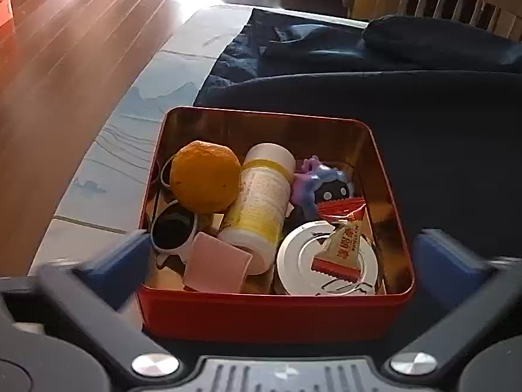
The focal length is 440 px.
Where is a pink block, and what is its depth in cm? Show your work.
Location: (216, 263)
Opposite edges: (185, 257), (245, 278)
Apparent size = √((245 - 185)² + (278 - 257)²) = 64 px
True size ≈ 4.3 cm
Distance = focal length × true size / apparent size = 440 × 4.3 / 64 = 29.6 cm
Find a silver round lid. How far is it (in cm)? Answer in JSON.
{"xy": [298, 262], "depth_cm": 29.4}
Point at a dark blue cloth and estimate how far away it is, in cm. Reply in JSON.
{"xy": [495, 150], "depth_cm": 49.1}
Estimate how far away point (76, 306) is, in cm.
7.5
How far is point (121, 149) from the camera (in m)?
0.412
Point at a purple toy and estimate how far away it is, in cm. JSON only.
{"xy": [319, 182], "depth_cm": 34.1}
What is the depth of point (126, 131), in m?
0.433
